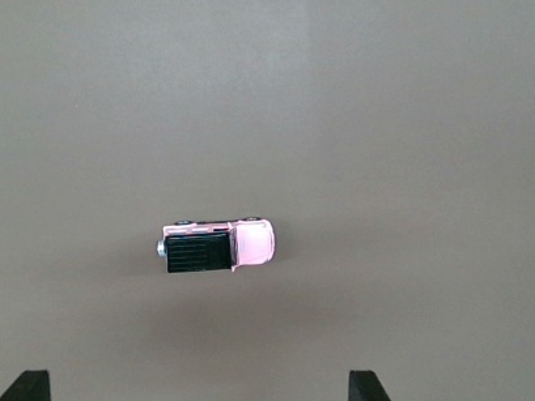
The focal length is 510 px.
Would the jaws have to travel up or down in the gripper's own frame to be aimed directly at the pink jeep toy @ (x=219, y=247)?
down

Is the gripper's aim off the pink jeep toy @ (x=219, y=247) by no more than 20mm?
nope

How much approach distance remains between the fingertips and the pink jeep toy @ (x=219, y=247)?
approximately 39.3cm

